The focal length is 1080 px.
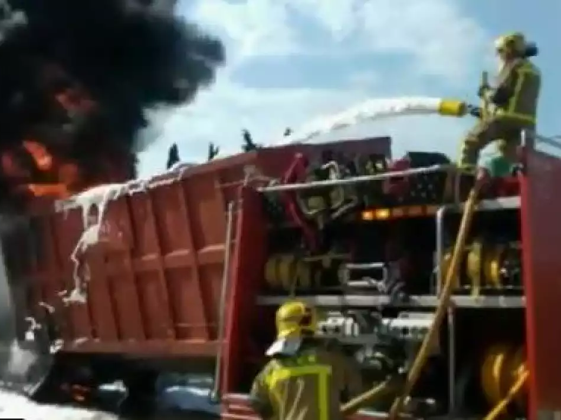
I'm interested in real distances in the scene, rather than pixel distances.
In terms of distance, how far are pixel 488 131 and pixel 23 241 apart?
7.39 metres

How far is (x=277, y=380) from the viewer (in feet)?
17.6

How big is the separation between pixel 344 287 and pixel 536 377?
5.65 ft

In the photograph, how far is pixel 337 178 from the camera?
7.12 metres

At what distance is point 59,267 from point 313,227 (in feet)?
17.3

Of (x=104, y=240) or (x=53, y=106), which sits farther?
(x=53, y=106)

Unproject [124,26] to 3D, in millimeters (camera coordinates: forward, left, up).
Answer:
(17278, 2491, 2934)

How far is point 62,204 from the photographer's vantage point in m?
11.7

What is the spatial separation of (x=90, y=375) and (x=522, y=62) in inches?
293

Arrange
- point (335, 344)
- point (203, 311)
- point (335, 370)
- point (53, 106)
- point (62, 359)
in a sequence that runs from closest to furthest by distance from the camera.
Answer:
point (335, 370), point (335, 344), point (203, 311), point (62, 359), point (53, 106)

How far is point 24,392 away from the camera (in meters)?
12.7

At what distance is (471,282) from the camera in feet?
20.3

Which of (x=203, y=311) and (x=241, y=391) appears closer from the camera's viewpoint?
(x=241, y=391)

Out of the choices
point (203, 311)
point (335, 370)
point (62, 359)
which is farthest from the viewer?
point (62, 359)

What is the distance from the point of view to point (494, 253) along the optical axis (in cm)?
613

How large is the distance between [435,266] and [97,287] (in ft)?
17.4

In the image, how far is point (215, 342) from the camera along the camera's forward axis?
29.6 ft

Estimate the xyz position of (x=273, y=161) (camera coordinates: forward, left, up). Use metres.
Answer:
(8.37, 0.05, 0.38)

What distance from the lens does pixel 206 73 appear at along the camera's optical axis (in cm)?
1778

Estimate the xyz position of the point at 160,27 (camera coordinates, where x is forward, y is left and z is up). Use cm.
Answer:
(1764, 196, 298)

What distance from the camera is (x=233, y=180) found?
28.5 feet

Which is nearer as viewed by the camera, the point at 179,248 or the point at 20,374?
the point at 179,248

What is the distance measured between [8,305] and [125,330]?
12.2 ft
